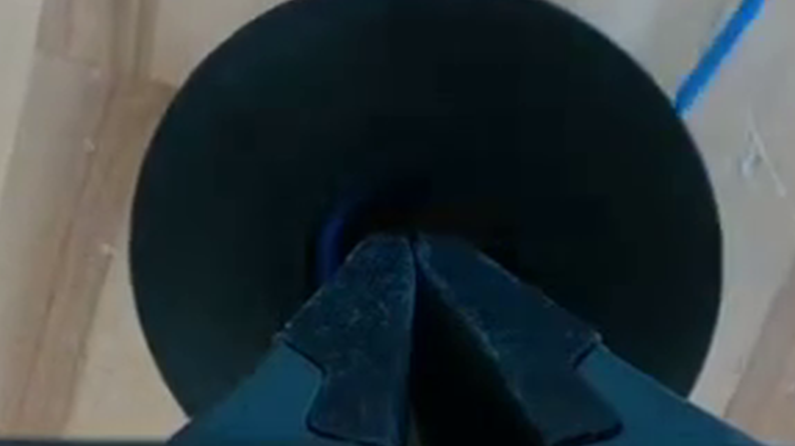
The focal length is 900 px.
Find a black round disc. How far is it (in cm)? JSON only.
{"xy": [522, 120], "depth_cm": 11.5}
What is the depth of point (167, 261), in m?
0.124
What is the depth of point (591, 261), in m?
0.117
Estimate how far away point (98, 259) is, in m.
0.138
